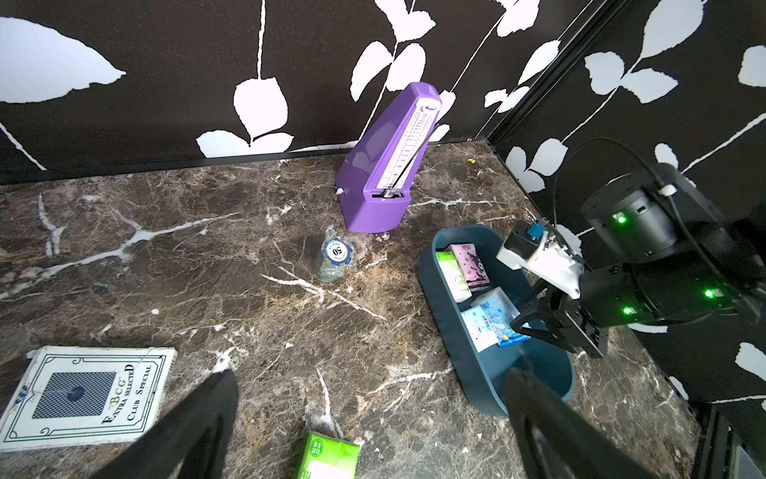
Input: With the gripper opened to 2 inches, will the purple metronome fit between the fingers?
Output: no
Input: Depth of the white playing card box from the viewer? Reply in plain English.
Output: In camera coordinates, the white playing card box has a depth of 8.2 inches.
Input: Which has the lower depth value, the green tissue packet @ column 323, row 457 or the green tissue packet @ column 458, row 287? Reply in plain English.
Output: Comparing the green tissue packet @ column 323, row 457 and the green tissue packet @ column 458, row 287, the smaller distance from the camera belongs to the green tissue packet @ column 323, row 457.
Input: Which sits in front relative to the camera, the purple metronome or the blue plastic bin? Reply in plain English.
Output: Of the purple metronome and the blue plastic bin, the camera is closer to the blue plastic bin.
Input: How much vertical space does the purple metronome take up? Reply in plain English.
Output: As it sits, the purple metronome is 7.8 inches tall.
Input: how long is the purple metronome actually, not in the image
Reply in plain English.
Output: The real-world length of the purple metronome comes to approximately 7.7 inches.
